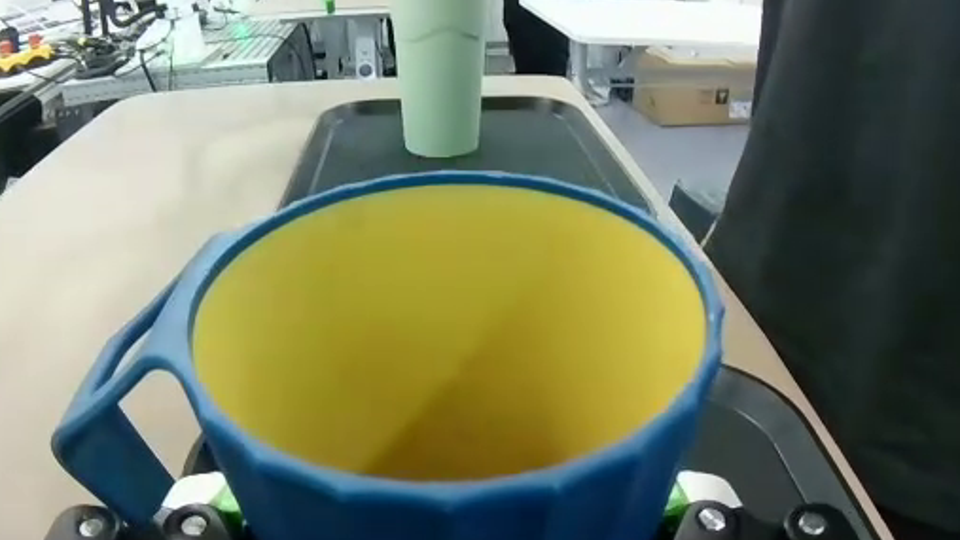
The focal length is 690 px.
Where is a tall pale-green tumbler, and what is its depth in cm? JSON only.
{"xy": [438, 2], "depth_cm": 52.5}
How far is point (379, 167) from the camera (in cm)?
57.9
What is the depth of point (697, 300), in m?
0.091
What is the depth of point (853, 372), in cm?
29.9
